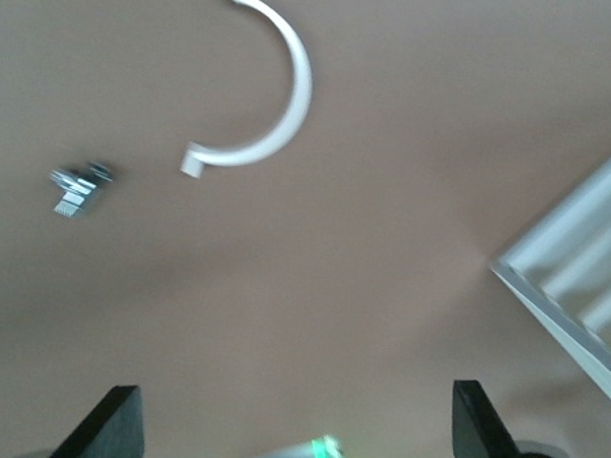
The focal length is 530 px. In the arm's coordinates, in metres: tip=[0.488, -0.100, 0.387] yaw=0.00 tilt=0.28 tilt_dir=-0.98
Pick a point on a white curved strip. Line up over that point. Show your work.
White curved strip: at (261, 148)
Going straight down, the gripper lands at: (261, 143)
Offset right in the image ≈ -0.001 m
Offset up in the image ≈ -0.005 m
Image right, in the arm's axes = (cos(yaw), sin(yaw)) = (cos(0.00), sin(0.00)) = (1.000, 0.000)
Image up, in the arm's axes = (-sin(yaw), cos(yaw)) = (0.000, 1.000)
Move = offset right × image right + offset up × image up = -0.001 × (1.000, 0.000) + (-0.005) × (0.000, 1.000) = (-0.001, -0.005) m
New position = tip + move = (0.488, -0.100) + (-0.001, -0.005) = (0.487, -0.105) m
Distance to move = √((-0.001)² + (-0.005)²) = 0.005 m
Lined up to begin with (within 0.02 m)? 0.005 < 0.02, so yes
